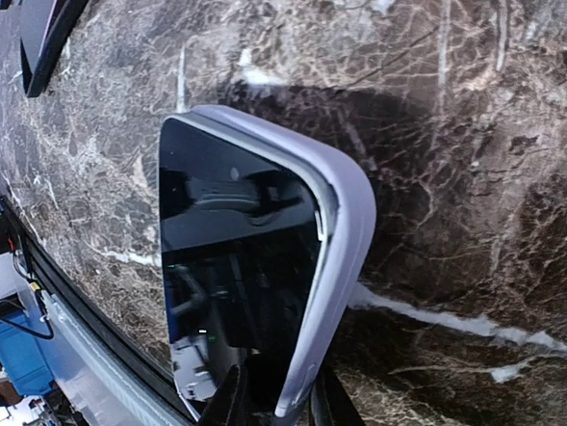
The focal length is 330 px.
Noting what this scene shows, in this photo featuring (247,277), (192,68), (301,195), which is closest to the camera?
(301,195)

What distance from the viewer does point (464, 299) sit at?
0.251 feet

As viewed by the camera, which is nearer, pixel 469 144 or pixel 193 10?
pixel 469 144

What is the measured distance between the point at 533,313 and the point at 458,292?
22mm

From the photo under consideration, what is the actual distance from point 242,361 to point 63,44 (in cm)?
21.5

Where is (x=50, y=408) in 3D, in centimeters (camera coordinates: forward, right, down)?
(236.6, -236.1, 199.1)

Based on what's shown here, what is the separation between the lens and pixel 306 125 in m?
0.09

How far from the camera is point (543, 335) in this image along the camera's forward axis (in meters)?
0.07

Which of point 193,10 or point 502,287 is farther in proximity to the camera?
point 193,10

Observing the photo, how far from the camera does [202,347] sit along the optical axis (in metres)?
0.12

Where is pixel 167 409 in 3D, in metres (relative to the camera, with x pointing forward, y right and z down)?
(0.207, -0.086, 0.147)

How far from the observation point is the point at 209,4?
0.10m

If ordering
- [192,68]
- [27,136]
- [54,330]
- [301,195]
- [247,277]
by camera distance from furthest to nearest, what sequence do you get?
1. [54,330]
2. [27,136]
3. [192,68]
4. [247,277]
5. [301,195]

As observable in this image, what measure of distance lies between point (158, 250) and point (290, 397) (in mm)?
98

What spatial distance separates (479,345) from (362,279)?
4.0cm

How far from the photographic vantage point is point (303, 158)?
0.219ft

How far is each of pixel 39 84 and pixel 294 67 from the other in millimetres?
213

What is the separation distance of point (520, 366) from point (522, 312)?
0.02 meters

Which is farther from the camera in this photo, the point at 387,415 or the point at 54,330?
the point at 54,330

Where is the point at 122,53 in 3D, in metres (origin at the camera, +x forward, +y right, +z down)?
(0.130, -0.075, -0.075)

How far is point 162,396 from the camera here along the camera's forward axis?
0.678 feet

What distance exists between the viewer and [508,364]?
72 mm

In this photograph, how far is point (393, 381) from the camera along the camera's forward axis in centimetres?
9.5
